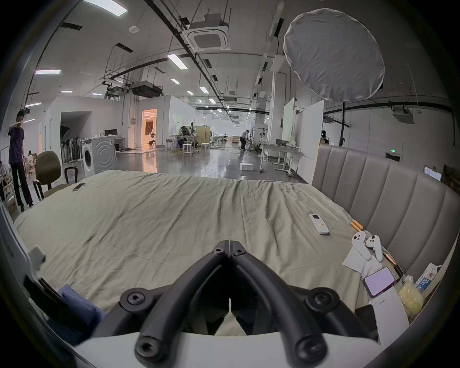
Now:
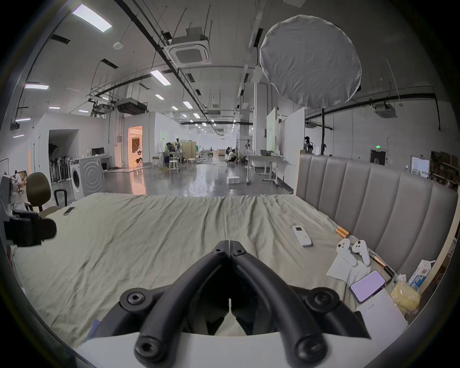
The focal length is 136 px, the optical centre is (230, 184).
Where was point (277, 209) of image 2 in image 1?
[293, 195]
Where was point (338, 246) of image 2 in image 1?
[354, 238]
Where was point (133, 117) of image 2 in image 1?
[148, 100]
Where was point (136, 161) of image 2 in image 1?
[149, 143]
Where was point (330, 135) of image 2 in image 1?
[346, 132]
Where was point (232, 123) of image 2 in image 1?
[248, 111]
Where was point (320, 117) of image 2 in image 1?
[338, 112]
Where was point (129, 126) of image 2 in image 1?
[143, 108]
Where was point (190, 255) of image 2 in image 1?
[206, 233]
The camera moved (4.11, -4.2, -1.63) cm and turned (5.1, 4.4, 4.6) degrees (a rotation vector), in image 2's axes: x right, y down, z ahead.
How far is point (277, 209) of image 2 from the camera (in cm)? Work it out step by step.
Same point in image 1: (293, 195)
Lens distortion: too large to triangulate
Depth ≈ 80.8 cm
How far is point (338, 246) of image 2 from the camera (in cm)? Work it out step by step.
Same point in image 1: (354, 238)
Lens distortion: too large to triangulate
Depth ≈ 39.6 cm
